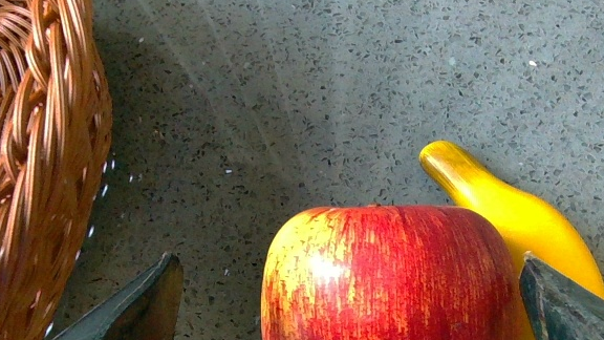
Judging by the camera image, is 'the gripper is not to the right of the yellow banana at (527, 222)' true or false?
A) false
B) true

B

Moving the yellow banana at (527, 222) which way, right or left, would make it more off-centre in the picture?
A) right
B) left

A

